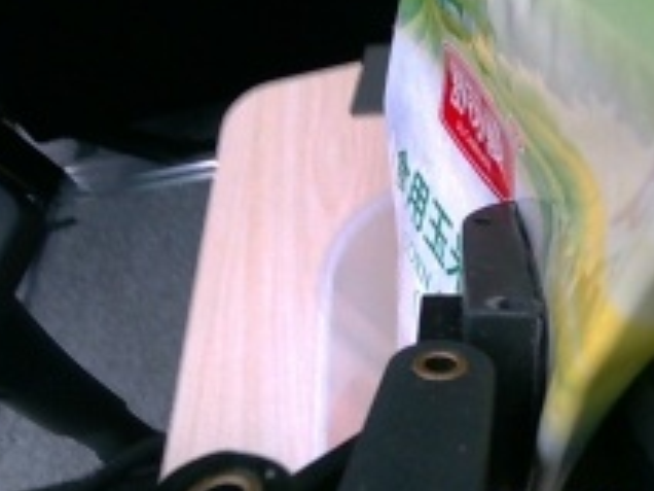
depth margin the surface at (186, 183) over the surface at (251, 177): 95.2 centimetres
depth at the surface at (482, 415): 6.2 centimetres
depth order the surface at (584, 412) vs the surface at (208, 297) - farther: the surface at (208, 297)
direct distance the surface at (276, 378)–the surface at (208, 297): 5.4 centimetres
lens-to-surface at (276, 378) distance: 27.8 centimetres
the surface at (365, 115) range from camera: 32.8 centimetres
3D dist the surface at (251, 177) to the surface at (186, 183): 97.9 centimetres
